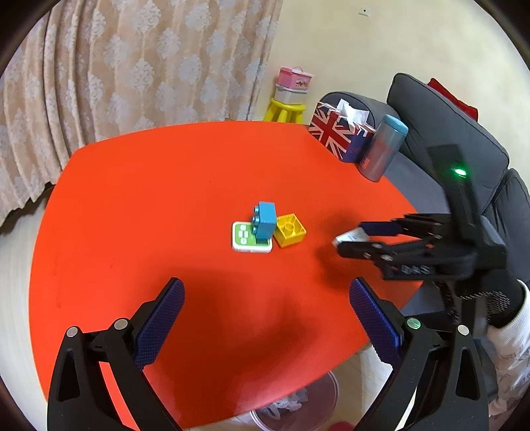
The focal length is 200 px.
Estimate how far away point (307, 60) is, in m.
1.107
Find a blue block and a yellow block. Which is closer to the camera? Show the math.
Blue block: pixel (265, 220), depth ≈ 22.2 cm
Yellow block: pixel (291, 229), depth ≈ 25.2 cm
Depths: 22.2 < 25.2
Answer: blue block
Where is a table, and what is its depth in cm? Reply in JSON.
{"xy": [165, 198], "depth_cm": 26.0}
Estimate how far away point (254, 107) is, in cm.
125.3
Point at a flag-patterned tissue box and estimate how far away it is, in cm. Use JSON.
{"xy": [335, 132], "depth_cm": 44.5}
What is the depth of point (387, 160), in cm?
38.7
